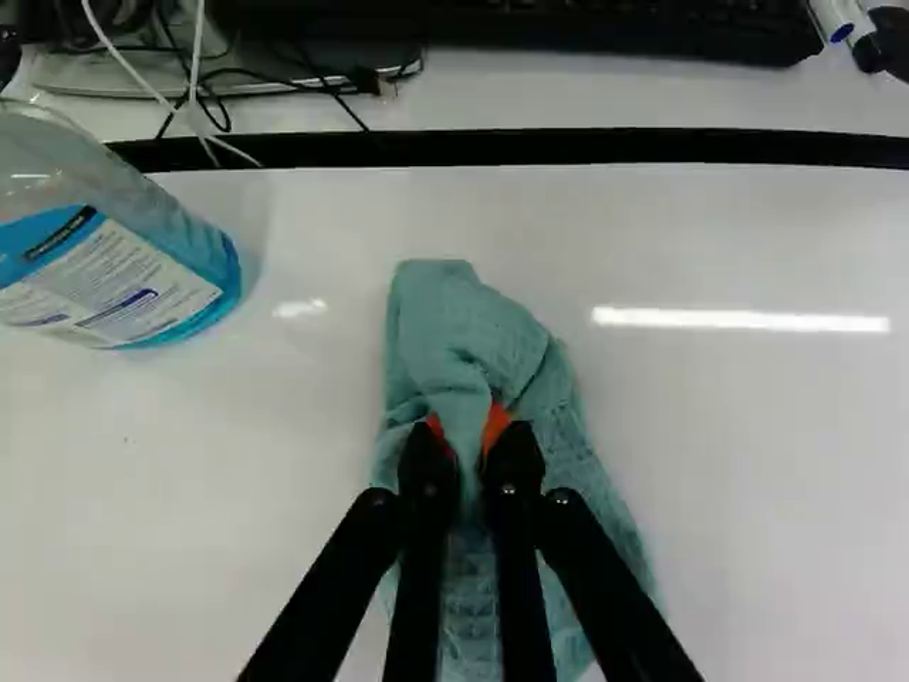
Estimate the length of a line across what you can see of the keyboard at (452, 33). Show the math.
True size ≈ 42.9 cm
Edges: (243, 33), (817, 33)
Size in pixels = 817 − 243 = 574 px
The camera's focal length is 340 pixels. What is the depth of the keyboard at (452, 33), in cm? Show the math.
Distance = focal length × true size ÷ size in pixels = 340 × 42.9 ÷ 574 = 25.4 cm
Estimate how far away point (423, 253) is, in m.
0.237
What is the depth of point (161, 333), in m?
0.206
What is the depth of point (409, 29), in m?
0.244
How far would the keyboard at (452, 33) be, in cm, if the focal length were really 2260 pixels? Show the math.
Distance = focal length × true size ÷ size in pixels = 2260 × 42.9 ÷ 574 = 168.9 cm
